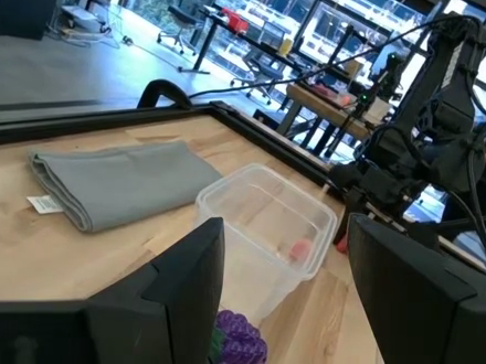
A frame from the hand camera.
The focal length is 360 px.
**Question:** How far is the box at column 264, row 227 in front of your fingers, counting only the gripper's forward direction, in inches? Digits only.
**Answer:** 12.5

